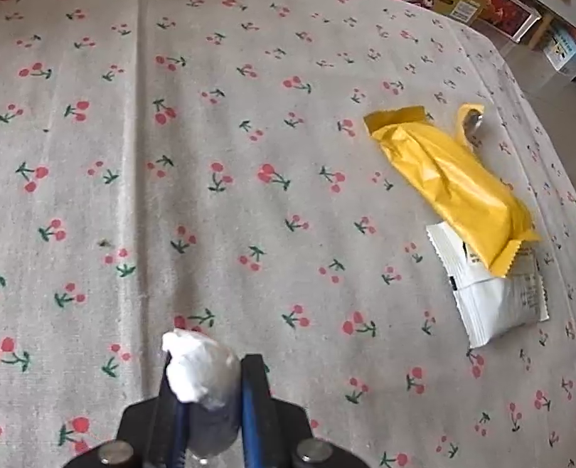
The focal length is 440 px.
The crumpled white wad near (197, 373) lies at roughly ten centimetres from the camera.
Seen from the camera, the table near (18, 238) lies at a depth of sixteen centimetres.
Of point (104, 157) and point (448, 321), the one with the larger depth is point (448, 321).
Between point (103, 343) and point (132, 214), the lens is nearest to point (103, 343).
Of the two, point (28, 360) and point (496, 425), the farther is point (496, 425).
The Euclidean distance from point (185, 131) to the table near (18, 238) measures ten centimetres.
